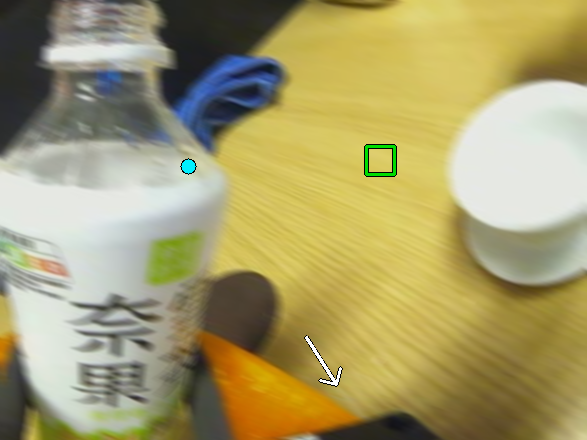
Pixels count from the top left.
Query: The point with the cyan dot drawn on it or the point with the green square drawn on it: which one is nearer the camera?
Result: point with the cyan dot drawn on it
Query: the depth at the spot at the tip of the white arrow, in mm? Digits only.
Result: 209
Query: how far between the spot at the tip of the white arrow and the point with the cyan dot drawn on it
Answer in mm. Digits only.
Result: 174
